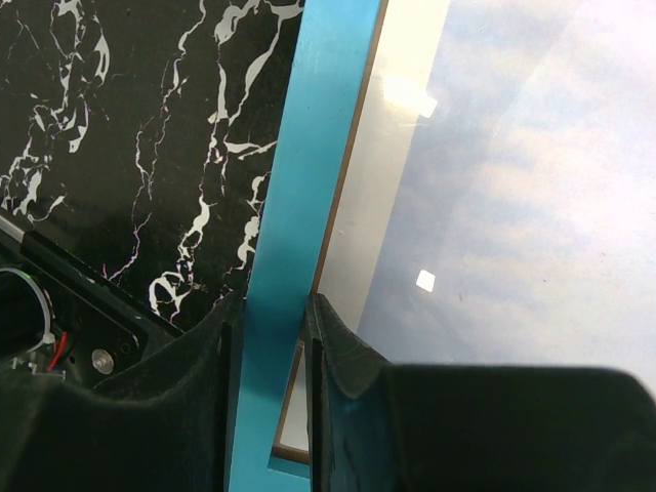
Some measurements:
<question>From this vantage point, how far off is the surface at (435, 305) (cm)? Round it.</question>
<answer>Roughly 22 cm.</answer>
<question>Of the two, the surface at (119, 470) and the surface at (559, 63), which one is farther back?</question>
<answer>The surface at (559, 63).</answer>
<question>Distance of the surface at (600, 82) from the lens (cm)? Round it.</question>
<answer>Roughly 18 cm.</answer>
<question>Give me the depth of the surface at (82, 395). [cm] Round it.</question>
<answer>Roughly 4 cm.</answer>
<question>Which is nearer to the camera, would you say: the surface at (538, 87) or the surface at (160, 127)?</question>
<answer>The surface at (538, 87).</answer>
